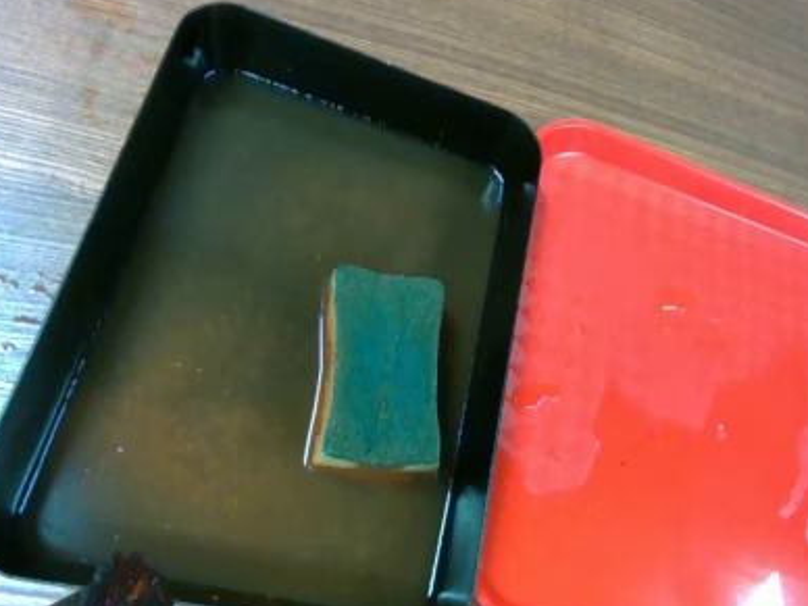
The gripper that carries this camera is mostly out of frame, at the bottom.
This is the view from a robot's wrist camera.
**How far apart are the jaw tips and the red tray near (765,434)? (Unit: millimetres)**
350 millimetres

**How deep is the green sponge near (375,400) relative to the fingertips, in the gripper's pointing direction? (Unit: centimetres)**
19.1 centimetres

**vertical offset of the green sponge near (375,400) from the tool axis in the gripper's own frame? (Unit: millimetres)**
down 75 millimetres

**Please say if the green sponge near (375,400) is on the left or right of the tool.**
left

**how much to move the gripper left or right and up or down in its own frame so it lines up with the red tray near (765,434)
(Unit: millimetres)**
right 156 millimetres, then down 147 millimetres

